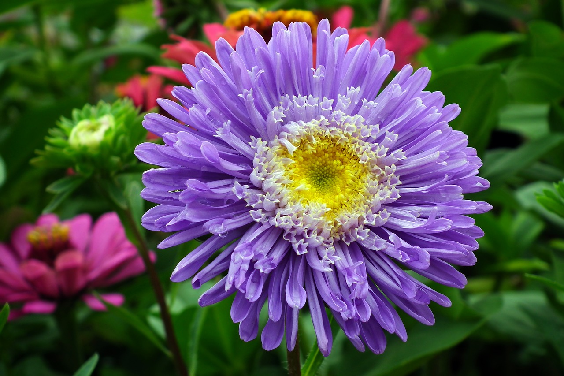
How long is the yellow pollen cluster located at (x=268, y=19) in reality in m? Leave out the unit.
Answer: 0.027
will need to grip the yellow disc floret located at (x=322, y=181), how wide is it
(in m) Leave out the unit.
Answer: 0.038
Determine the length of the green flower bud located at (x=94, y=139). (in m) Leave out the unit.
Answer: 0.030
